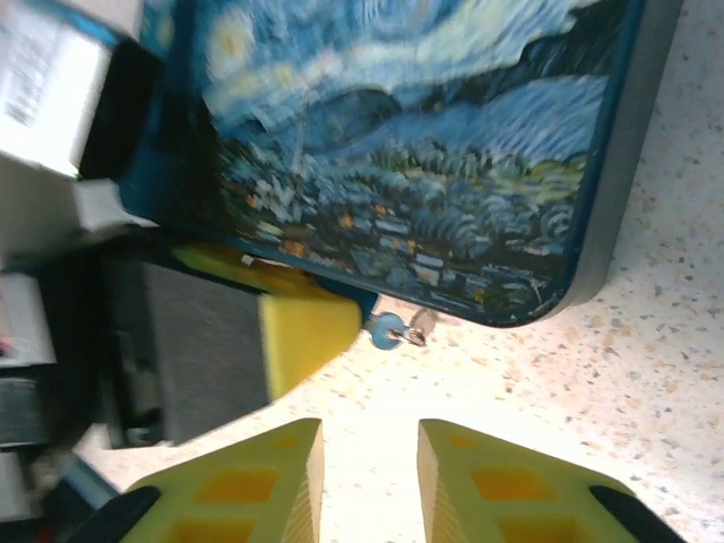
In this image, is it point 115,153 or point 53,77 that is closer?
point 53,77

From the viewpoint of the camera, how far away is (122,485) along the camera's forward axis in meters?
0.334

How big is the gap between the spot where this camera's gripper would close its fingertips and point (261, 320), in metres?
0.052

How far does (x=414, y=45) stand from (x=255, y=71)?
5.2 cm

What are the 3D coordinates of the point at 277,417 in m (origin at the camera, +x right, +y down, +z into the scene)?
(-0.046, 0.076, 0.237)

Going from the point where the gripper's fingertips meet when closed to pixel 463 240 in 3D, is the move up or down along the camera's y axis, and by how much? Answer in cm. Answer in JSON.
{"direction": "up", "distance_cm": 4.2}

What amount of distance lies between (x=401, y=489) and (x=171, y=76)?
0.186 m

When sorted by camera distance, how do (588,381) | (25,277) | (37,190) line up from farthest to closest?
(588,381), (37,190), (25,277)

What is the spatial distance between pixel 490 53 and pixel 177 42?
111mm

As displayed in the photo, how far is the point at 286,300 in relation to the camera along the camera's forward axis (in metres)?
0.130

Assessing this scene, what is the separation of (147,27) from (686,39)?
0.178 meters

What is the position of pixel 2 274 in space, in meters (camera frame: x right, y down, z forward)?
(-0.083, 0.000, 0.100)

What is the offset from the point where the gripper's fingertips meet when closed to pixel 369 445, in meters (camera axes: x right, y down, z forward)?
(0.001, 0.043, 0.109)

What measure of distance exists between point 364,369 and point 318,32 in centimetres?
13.9

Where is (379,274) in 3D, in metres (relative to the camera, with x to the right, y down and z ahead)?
(0.004, 0.000, 0.109)

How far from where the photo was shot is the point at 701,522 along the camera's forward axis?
0.435ft

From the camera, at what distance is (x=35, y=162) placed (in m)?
0.115

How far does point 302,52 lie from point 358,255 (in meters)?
0.058

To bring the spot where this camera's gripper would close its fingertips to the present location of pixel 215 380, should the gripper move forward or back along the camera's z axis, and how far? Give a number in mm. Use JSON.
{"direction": "forward", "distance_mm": 39}

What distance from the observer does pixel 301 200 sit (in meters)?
0.122

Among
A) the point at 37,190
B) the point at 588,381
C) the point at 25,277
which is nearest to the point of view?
the point at 25,277

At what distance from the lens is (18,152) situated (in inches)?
4.47

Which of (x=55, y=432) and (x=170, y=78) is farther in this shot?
(x=170, y=78)

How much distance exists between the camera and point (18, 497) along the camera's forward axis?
10.9 centimetres

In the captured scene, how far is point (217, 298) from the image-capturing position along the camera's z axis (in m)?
0.126

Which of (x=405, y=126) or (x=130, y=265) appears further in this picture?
(x=130, y=265)

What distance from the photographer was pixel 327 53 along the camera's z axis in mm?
114
